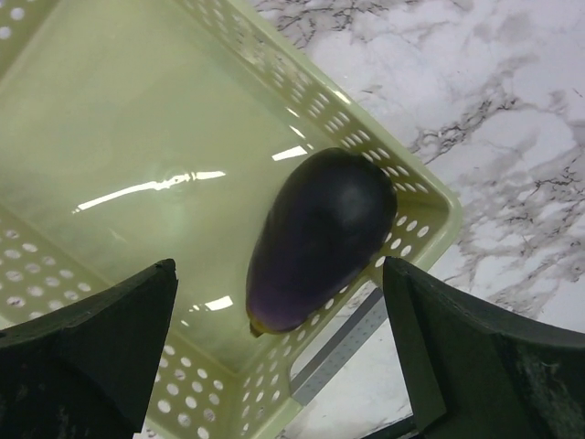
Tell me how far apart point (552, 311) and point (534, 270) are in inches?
1.60

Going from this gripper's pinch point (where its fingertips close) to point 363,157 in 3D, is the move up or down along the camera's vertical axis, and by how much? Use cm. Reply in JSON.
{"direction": "up", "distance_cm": 5.6}

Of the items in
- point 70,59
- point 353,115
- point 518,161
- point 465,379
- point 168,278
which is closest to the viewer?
point 465,379

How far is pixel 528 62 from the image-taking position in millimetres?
263

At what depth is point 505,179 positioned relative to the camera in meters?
0.28

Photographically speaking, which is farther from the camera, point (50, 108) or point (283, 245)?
point (50, 108)

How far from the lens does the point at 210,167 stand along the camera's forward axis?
26.2 centimetres

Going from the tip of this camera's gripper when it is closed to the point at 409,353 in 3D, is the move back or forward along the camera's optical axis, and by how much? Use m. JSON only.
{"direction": "back", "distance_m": 0.030}

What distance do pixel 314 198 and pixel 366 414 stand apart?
20.6 centimetres

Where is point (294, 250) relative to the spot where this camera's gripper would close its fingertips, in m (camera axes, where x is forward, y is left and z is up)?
(0.064, -0.005, 0.003)

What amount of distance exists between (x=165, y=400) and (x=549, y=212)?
31.1 centimetres

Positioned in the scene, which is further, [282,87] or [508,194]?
[508,194]

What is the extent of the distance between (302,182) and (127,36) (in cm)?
16.5

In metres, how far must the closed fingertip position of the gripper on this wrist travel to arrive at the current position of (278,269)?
0.07

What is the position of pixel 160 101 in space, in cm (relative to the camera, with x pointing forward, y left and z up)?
(25.4, 9.6, 8.6)

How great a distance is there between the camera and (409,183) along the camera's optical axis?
21.1 centimetres

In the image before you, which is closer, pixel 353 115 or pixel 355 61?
pixel 353 115

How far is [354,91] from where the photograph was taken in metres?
0.26

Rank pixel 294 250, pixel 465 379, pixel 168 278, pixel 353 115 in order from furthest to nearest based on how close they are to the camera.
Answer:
pixel 294 250
pixel 353 115
pixel 168 278
pixel 465 379

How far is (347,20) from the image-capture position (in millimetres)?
253

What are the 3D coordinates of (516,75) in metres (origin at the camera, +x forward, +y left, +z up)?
(0.264, -0.165, 0.109)

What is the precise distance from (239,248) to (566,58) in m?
0.28

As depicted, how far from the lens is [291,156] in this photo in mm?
263

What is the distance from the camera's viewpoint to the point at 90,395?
86 millimetres

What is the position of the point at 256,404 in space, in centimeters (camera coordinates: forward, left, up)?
(22.9, 2.5, -11.7)

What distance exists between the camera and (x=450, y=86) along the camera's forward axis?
0.26 meters

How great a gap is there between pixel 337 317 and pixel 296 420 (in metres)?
0.12
